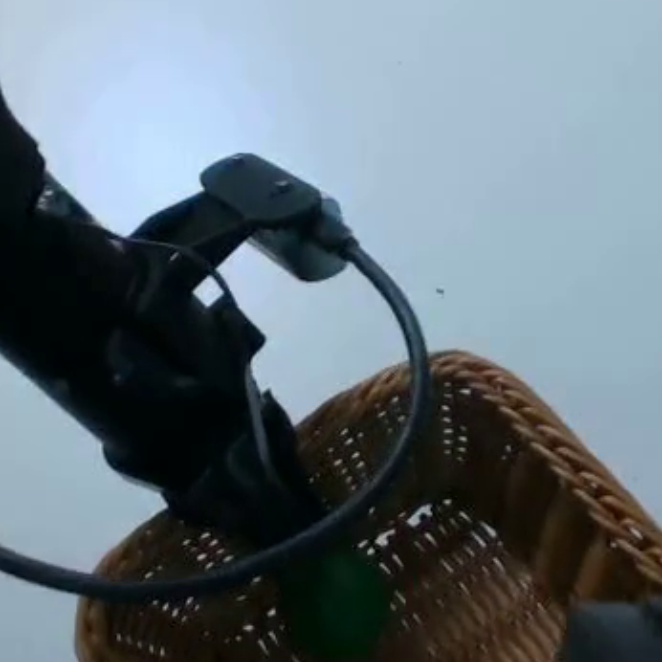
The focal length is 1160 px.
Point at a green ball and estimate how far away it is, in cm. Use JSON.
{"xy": [333, 595], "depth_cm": 49.9}
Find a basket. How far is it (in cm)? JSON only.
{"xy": [507, 527], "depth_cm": 53.8}
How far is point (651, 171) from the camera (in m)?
0.657
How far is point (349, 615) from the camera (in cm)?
50.4
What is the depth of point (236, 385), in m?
0.392
